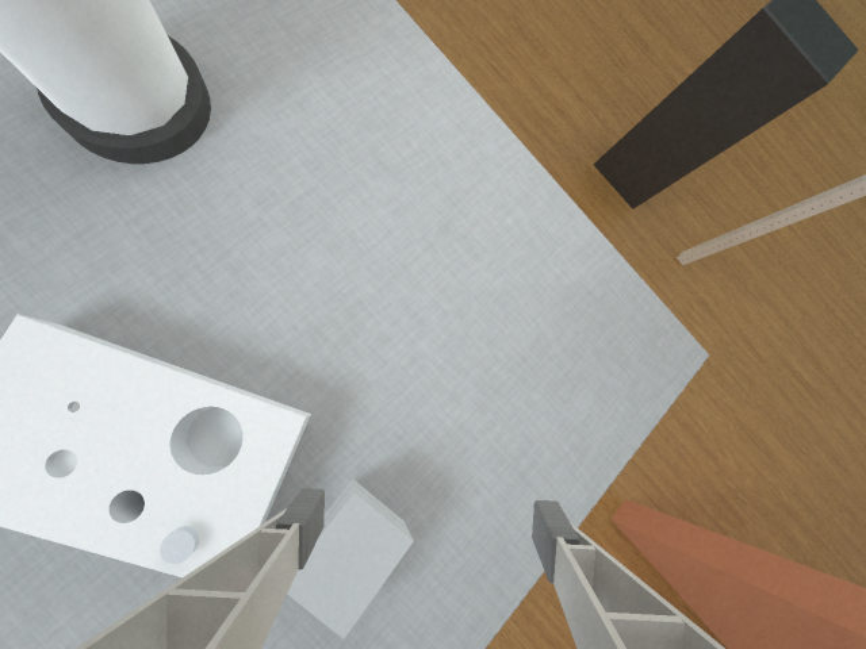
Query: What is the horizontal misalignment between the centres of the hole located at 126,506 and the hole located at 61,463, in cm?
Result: around 3.7 centimeters
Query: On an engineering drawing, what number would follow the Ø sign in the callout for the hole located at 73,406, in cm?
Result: around 0.5 centimeters
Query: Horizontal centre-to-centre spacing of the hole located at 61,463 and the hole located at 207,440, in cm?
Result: around 6.5 centimeters
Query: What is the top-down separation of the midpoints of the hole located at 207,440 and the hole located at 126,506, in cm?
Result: around 4.6 centimeters
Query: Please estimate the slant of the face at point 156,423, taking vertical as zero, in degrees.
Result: around 90 deg
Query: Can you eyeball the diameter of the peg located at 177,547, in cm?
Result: around 1.5 centimeters
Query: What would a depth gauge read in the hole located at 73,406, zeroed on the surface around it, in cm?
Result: around 0.4 centimeters
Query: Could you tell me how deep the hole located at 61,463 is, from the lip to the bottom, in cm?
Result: around 0.6 centimeters
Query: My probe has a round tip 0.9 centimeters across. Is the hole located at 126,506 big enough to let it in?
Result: yes
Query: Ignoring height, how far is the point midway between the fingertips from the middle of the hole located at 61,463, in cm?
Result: around 16.3 centimeters
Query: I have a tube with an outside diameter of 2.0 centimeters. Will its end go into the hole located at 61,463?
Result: no
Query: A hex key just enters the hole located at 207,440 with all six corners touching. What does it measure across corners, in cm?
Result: around 3.5 centimeters
